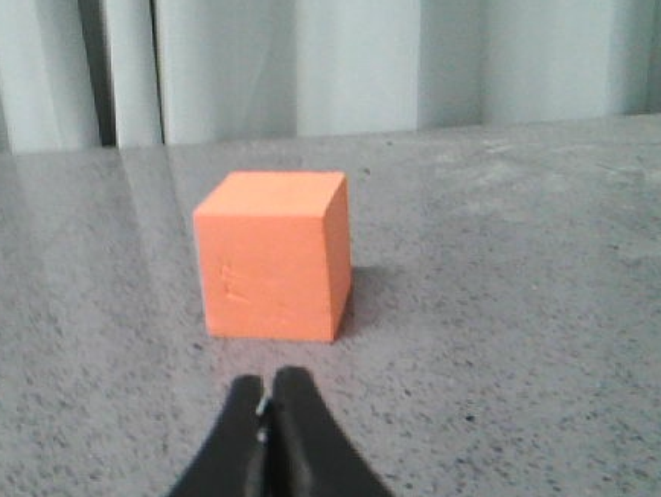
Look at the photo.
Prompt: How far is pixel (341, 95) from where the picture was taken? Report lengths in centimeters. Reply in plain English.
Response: 66.1 cm, roughly.

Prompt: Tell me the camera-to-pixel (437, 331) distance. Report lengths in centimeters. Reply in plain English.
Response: 34.3 cm from the camera.

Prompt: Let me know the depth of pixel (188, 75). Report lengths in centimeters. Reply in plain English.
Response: That's 65.0 cm.

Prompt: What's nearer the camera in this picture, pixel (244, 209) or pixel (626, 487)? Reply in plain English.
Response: Pixel (626, 487) is nearer the lens.

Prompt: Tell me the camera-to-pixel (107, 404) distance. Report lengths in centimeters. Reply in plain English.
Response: It's about 30.3 cm away.

